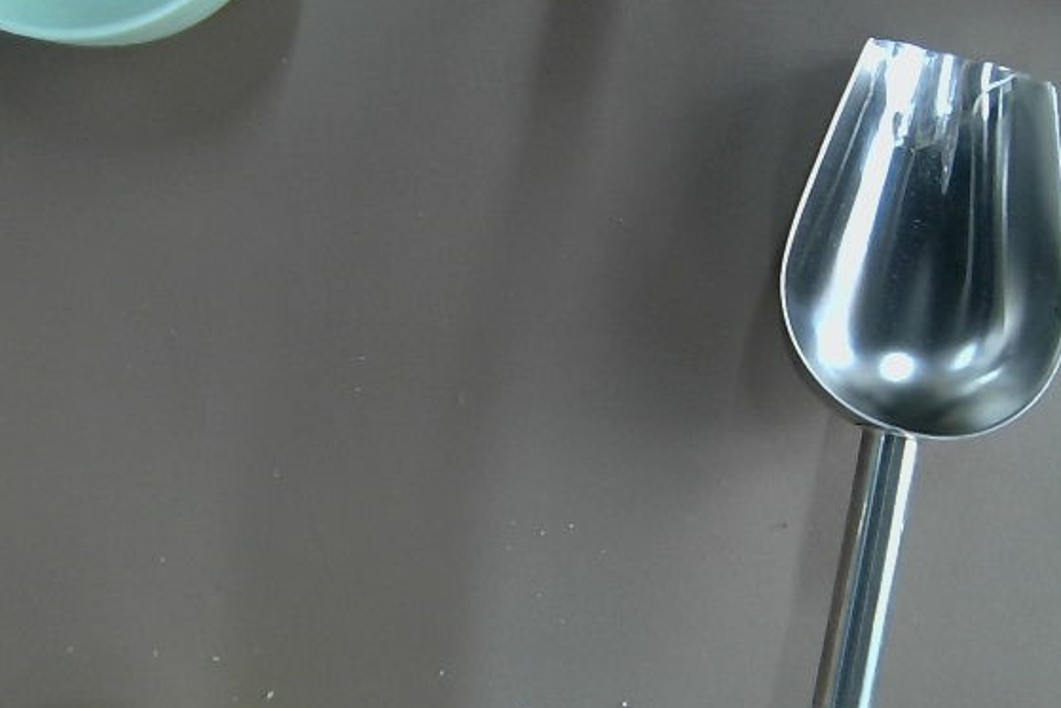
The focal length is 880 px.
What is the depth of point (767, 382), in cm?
33.4
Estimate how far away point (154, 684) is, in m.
0.332
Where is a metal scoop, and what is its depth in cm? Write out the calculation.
Position in the image: (927, 251)
Edges: (819, 384), (1046, 384)
Size in pixels = 1046 - 819 = 227 px
Actual size ≈ 7.5 cm
Distance = focal length · actual size / size in pixels = 880 · 7.5 / 227 = 29.1 cm
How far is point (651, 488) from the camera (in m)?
0.334
